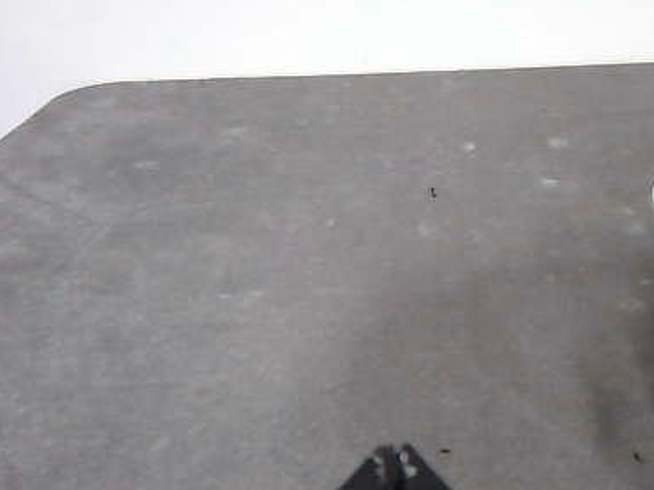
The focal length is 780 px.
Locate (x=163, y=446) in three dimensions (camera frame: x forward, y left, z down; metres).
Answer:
(0.320, 0.066, 0.082)

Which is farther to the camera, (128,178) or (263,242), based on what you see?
(128,178)

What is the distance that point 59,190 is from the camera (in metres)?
0.57

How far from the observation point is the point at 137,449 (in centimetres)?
31.9

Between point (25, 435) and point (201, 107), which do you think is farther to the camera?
point (201, 107)

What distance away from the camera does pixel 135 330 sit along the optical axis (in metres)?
0.40

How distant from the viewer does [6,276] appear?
463mm

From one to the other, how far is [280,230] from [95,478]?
0.21 m

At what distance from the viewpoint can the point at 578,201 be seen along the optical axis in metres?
0.49

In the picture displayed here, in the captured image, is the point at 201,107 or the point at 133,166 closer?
the point at 133,166

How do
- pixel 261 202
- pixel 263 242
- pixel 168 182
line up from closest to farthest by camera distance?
pixel 263 242
pixel 261 202
pixel 168 182

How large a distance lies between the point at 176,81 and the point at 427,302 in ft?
1.57

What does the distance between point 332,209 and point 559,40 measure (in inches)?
14.53

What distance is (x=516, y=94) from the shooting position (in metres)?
0.68

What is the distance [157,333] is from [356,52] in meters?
0.45

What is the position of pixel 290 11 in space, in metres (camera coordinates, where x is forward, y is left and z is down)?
(0.754, 0.032, -0.215)

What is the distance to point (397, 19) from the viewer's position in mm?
750

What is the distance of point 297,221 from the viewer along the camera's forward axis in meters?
0.49

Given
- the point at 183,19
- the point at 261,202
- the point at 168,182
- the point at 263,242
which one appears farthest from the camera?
the point at 183,19

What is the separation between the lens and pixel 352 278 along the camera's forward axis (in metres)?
0.43

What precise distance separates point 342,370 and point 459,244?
13.3cm

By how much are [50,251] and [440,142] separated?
11.22 inches

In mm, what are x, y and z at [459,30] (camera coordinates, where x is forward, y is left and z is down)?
(751, -126, -202)
